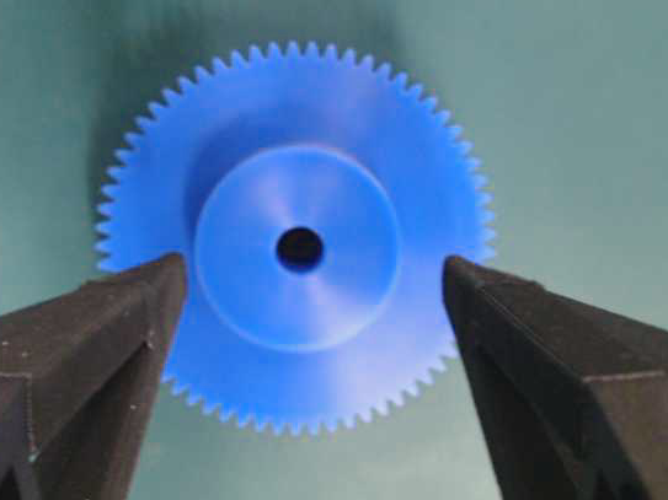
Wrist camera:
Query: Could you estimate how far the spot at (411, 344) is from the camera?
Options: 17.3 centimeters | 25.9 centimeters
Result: 17.3 centimeters
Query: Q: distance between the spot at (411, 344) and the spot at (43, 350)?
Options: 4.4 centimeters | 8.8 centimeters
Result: 8.8 centimeters
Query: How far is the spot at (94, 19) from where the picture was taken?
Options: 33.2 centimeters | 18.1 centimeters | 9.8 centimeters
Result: 18.1 centimeters
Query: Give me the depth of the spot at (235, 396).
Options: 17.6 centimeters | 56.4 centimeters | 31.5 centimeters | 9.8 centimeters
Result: 17.6 centimeters
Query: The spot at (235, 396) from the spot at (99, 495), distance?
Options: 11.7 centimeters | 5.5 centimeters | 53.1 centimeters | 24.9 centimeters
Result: 5.5 centimeters
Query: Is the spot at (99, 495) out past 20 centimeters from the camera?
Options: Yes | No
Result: No
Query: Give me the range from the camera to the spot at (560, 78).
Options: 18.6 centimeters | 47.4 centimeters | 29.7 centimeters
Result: 18.6 centimeters
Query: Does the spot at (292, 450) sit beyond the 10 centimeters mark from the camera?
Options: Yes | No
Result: Yes
